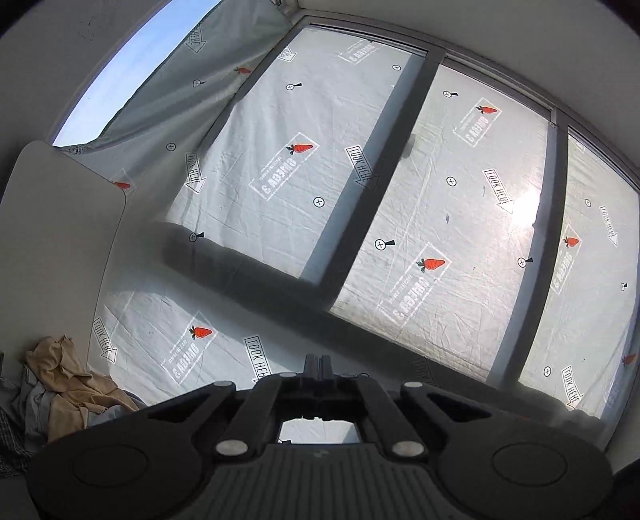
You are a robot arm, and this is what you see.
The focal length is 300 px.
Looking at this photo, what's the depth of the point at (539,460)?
~4.6 cm
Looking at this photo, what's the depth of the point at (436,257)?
~68.9 cm
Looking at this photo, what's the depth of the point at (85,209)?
~52.1 cm
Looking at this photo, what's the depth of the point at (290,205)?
~74.5 cm
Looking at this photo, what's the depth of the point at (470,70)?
~72.5 cm
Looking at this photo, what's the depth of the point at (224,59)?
~66.5 cm
